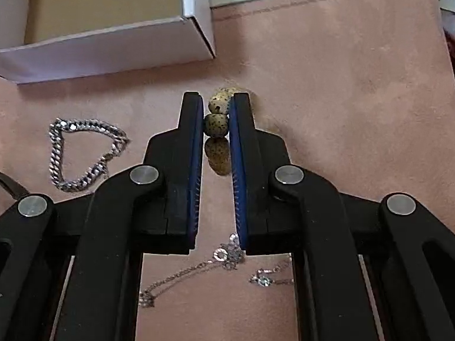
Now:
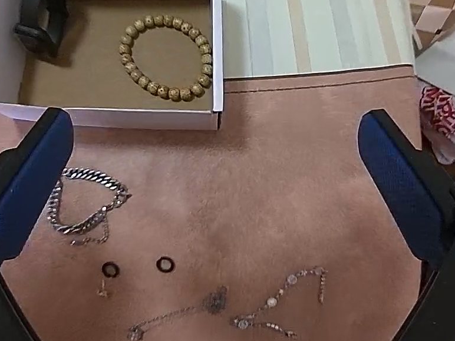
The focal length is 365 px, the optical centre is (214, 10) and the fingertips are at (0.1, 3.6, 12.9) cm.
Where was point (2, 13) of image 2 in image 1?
out of view
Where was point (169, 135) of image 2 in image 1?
[164, 71]
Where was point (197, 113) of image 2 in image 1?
[170, 23]
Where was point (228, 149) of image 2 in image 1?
[227, 78]
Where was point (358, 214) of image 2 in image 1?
[384, 136]
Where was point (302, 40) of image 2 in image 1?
out of view
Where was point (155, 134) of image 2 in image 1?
[150, 72]
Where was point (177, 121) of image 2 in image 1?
[160, 45]
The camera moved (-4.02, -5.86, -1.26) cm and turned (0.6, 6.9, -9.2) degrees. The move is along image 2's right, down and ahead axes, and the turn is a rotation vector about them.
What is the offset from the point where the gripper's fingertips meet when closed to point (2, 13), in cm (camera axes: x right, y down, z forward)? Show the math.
In image 1: out of view, so can't triangulate
Estimated depth ≈ 25.9 cm
Right of the camera ≈ -17.2 cm
Down from the camera ≈ 0.2 cm
From the fingertips = (right, down, depth) - fingertips = (-17.2, 0.2, 25.9) - (0.1, 3.6, 12.9) = (-17.3, -3.4, 13.0) cm
Between the fingers? no
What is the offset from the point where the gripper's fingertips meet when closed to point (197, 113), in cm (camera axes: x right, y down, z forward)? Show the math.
In image 1: (170, 23)
Lens distortion: small
Without the rotation = (170, 23) rotated by (-0.6, -6.9, 9.2) degrees = (123, 16)
Disparity in y = 16 - 113 = -97 px
Pixels from centre = 16 - 10 = 6 px
Depth = (focal length × move down - pixels from centre × move ahead) / disparity = (365 × (-5.86) - 6 × (-1.26)) / (-97) = (-2138.9 - (-7.56)) / (-97) = -2131.34 / (-97) = 22.0 cm
Right of the camera ≈ -1.0 cm
Down from the camera ≈ 6.4 cm
From the fingertips = (right, down, depth) - fingertips = (-1.0, 6.4, 22.0) - (0.1, 3.6, 12.9) = (-1.1, 2.8, 9.1) cm
Between the fingers? no
